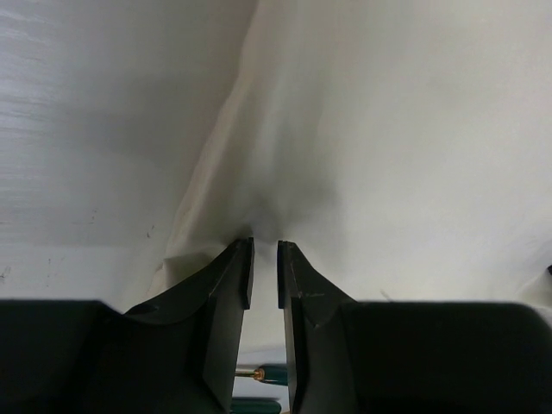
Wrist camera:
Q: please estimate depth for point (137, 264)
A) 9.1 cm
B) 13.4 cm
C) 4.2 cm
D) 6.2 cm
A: B)
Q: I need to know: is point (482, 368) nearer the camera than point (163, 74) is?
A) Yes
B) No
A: A)
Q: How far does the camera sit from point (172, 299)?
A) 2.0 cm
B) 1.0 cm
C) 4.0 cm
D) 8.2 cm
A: D)
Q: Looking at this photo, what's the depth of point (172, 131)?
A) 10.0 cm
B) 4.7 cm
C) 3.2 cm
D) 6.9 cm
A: A)
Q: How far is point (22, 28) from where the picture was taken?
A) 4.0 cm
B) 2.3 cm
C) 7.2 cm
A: C)
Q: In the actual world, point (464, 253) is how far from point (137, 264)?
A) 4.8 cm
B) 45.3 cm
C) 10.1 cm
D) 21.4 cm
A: D)
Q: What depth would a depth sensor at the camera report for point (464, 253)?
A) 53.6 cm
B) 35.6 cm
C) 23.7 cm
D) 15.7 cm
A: C)
